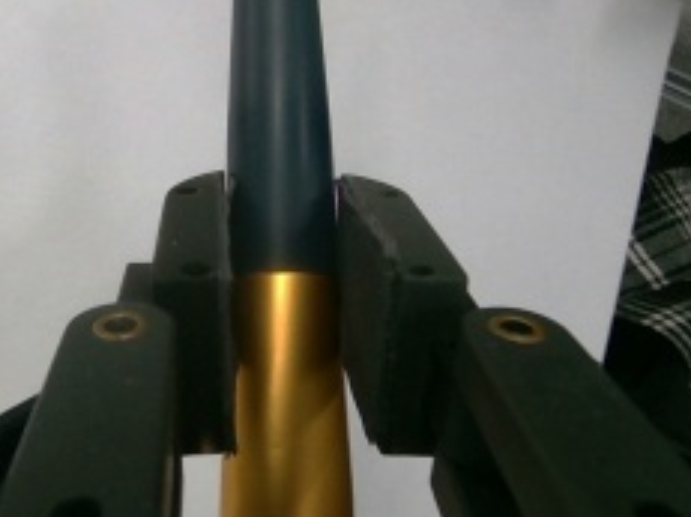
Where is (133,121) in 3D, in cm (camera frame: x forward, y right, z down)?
(21.4, -7.2, -4.7)

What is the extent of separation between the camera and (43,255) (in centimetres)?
18.3

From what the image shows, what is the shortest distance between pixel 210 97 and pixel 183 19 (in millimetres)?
38

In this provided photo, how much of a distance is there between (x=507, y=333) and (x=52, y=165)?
0.169 m

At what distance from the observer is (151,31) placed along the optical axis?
0.235 metres

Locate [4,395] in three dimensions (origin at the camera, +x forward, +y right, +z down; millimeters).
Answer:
(162, -92, 37)

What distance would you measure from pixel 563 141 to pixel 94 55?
0.177m

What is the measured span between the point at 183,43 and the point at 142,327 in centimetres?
19.1

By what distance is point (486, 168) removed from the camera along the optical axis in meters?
0.246

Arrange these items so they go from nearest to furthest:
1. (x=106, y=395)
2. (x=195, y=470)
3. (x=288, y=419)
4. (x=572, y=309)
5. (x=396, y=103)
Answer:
(x=106, y=395), (x=288, y=419), (x=195, y=470), (x=572, y=309), (x=396, y=103)

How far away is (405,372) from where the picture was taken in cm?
8.1

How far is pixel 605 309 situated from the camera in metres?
0.231

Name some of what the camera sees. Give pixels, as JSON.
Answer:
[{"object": "make-up brush", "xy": [279, 115]}]

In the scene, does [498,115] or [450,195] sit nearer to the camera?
[450,195]

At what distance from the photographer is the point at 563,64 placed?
28.6 cm

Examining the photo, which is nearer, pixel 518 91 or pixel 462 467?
pixel 462 467

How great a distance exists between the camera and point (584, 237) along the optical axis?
0.800 feet

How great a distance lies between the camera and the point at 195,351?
0.077 meters
